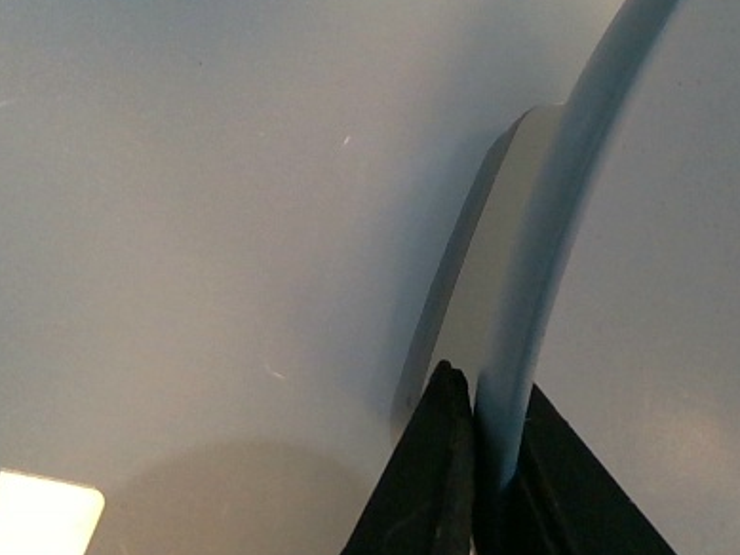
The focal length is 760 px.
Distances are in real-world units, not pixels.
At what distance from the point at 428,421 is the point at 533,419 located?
0.012m

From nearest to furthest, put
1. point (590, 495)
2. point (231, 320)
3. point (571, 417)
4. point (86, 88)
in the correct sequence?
point (590, 495) < point (571, 417) < point (86, 88) < point (231, 320)

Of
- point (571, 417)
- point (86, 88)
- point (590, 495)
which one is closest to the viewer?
point (590, 495)

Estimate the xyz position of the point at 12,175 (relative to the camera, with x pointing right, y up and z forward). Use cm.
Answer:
(-15.8, 4.5, 33.9)

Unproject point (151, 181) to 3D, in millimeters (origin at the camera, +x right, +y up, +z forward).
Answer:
(-106, 47, 373)

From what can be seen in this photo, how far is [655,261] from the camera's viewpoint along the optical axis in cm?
12.2

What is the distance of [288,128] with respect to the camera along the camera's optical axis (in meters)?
0.410

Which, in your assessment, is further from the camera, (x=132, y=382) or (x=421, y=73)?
(x=421, y=73)

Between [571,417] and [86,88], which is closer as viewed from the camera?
[571,417]

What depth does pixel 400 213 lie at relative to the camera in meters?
0.453

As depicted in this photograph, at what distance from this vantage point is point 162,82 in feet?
1.217

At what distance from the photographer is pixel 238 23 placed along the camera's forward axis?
389 mm

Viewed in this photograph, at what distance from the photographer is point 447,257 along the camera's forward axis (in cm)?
47.5

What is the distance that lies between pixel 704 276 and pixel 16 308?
0.306 meters

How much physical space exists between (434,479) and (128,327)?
1.053ft

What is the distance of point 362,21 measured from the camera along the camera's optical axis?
0.429 meters

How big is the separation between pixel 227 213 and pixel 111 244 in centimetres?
6.0

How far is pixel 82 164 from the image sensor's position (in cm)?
35.5

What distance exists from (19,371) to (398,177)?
225 millimetres

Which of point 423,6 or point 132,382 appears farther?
point 423,6

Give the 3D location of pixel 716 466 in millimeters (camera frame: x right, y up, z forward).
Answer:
(68, -37, 148)

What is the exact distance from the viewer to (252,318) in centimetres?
40.7

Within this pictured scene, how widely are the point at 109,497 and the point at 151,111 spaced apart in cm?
18.6
